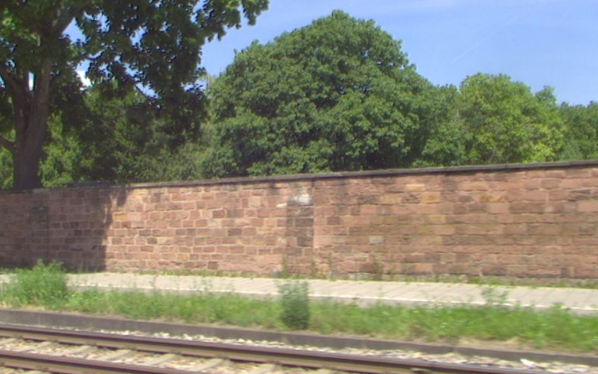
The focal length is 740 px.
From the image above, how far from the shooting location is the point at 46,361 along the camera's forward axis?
7.33 metres

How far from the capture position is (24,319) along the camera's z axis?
10.5 meters

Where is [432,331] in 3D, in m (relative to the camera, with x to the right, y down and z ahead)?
(1.45, 1.53, 8.30)

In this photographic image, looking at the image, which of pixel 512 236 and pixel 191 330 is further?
pixel 512 236

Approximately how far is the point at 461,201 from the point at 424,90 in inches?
1831

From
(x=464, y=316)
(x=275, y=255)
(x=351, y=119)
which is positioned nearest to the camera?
(x=464, y=316)

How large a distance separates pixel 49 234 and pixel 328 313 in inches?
431

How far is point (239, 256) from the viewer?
1582 cm

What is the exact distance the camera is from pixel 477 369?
296 inches

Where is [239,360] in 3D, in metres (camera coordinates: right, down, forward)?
(-0.68, 1.87, 8.13)

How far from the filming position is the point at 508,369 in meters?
7.49

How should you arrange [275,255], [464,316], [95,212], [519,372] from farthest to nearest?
[95,212] → [275,255] → [464,316] → [519,372]

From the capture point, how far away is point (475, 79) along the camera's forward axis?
72871mm

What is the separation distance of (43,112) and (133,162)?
56065 millimetres

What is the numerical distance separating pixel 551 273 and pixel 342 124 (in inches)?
1588

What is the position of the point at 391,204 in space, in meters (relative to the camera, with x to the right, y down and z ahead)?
(1.72, 0.34, 14.45)

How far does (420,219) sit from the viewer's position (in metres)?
14.2

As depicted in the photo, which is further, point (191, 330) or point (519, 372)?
point (191, 330)

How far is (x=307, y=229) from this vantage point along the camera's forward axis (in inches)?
593

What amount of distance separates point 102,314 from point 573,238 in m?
8.03

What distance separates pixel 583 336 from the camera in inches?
312

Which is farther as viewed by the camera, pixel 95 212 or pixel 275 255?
pixel 95 212

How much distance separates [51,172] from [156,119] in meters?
54.3
